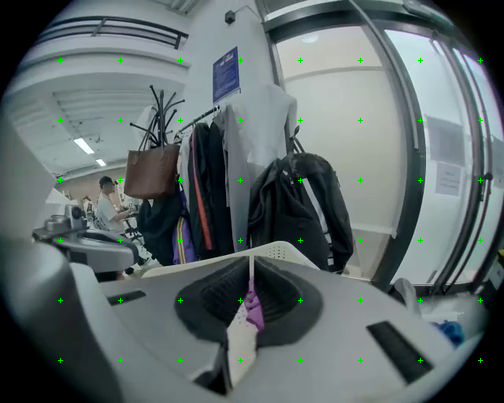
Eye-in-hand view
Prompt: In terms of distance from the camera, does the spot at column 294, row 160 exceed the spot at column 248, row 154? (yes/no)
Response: No

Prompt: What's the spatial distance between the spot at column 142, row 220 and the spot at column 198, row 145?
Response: Around 48.8 cm

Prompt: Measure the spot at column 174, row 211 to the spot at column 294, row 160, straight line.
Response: Around 64.9 cm

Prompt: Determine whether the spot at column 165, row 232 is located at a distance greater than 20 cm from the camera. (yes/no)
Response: Yes

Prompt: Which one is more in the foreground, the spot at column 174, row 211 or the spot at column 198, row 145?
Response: The spot at column 198, row 145

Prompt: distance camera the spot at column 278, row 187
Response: Around 38.4 cm

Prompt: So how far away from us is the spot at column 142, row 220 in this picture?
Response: Around 49.9 cm

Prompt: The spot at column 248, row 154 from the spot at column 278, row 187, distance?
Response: Around 26.3 cm

